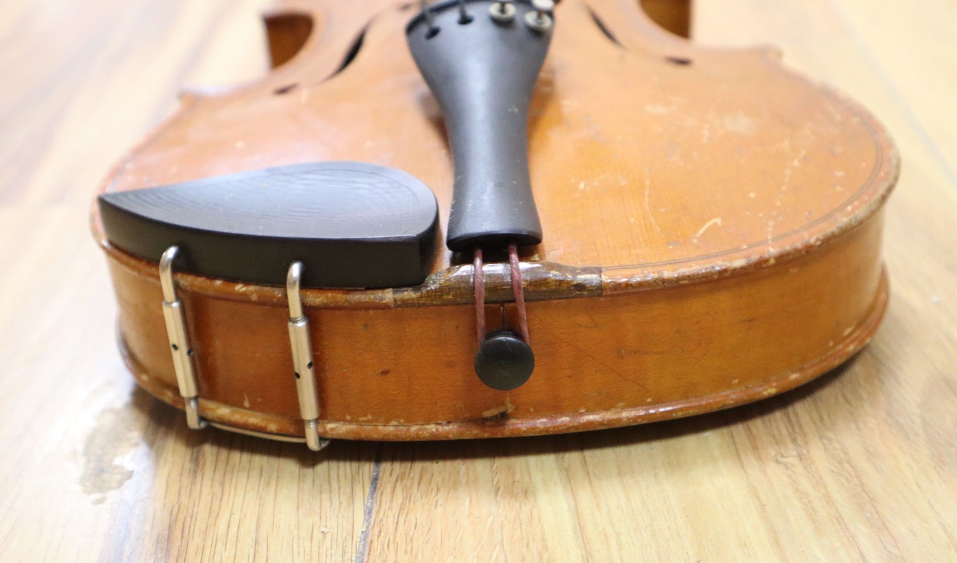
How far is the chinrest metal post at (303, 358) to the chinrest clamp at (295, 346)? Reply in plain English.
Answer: Straight-line distance, the chinrest metal post at (303, 358) to the chinrest clamp at (295, 346): 0.4 centimeters.
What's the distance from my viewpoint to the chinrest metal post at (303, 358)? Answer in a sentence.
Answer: Judging by eye, the chinrest metal post at (303, 358) is 34.6 centimeters from the camera.
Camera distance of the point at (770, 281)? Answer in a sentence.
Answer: In camera coordinates, the point at (770, 281) has a depth of 35.3 centimeters.
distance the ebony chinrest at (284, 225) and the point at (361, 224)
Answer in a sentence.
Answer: A straight line from the ebony chinrest at (284, 225) to the point at (361, 224) would be 1.9 centimeters long.
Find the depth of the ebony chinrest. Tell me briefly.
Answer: The depth of the ebony chinrest is 33.7 centimeters.
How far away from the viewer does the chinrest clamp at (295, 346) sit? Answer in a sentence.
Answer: The chinrest clamp at (295, 346) lies at roughly 34.5 centimeters from the camera.
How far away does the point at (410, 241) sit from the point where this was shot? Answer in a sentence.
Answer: The range from the camera to the point at (410, 241) is 32.8 centimeters.
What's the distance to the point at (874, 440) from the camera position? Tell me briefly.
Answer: The point at (874, 440) sits 36.9 centimeters from the camera.
